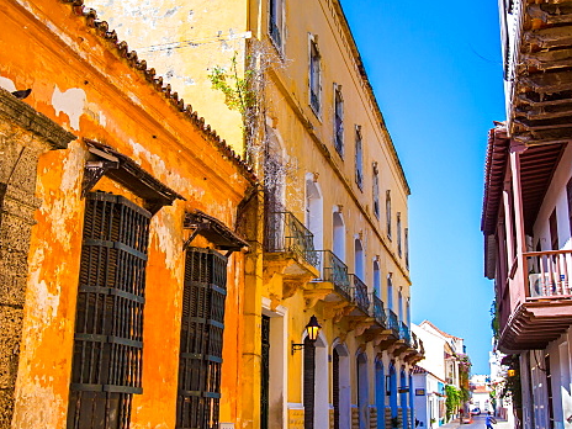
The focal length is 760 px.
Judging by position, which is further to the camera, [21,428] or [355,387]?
[355,387]

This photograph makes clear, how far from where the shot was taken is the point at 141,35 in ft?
45.9

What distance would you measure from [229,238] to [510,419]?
58.3 meters

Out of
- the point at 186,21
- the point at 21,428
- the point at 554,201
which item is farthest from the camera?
the point at 554,201

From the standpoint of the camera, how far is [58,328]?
703 cm

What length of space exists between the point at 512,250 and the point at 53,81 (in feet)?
34.3

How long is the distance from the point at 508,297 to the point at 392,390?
11886 mm

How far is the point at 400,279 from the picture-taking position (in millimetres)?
31264

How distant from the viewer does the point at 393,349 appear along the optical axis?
27110 mm

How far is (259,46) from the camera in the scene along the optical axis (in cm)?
1332

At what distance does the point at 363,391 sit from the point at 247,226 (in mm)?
11323

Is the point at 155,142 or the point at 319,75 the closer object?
the point at 155,142

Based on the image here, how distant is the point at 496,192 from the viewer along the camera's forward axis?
1723 cm

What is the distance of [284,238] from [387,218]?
15.7 meters

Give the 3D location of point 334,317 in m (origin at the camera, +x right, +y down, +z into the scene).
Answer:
(1.18, 2.47, 18.42)

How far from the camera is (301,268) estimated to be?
1379 centimetres

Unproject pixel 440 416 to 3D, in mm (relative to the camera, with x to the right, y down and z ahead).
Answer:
(13681, 17769, 67494)

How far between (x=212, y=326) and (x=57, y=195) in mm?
3751

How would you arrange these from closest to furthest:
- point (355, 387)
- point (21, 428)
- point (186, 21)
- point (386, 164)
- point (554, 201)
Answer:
point (21, 428) < point (186, 21) < point (554, 201) < point (355, 387) < point (386, 164)

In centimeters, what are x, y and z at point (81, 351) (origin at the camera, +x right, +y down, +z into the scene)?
(-190, 128, 721)

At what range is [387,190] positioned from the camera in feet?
95.8

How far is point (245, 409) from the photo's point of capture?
11.9 m

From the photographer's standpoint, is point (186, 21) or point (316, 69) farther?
point (316, 69)
